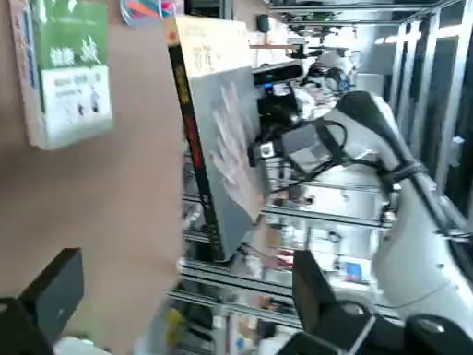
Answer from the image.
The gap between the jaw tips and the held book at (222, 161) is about 22.5 centimetres.
